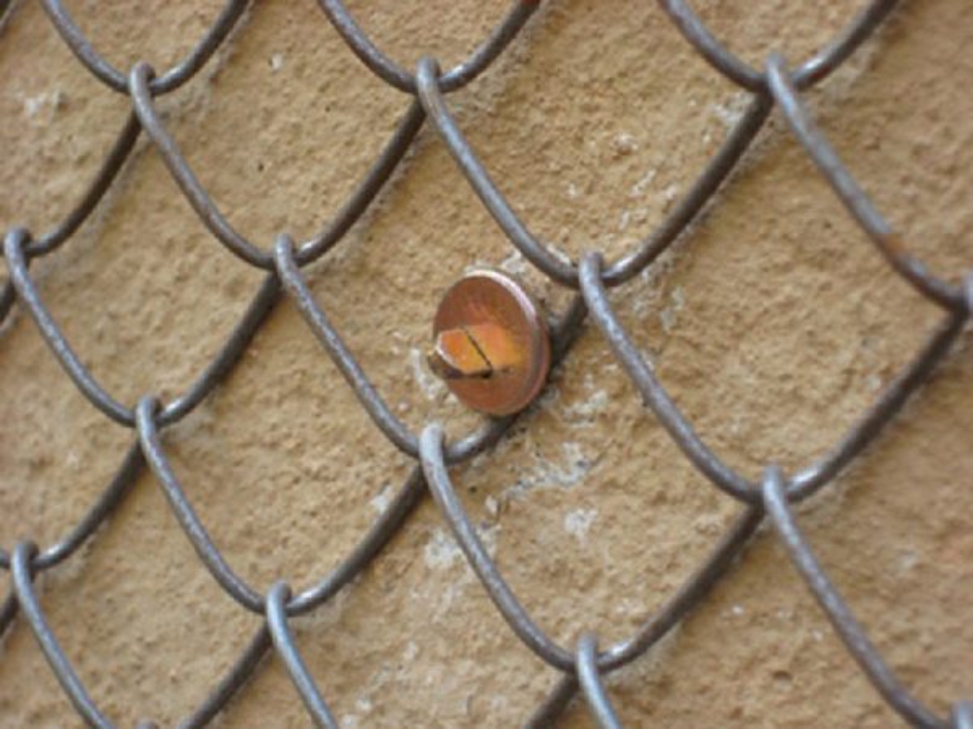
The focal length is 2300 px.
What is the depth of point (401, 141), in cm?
39.8
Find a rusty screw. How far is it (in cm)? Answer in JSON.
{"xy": [490, 344], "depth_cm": 38.1}
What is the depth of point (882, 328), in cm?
35.1
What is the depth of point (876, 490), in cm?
35.0
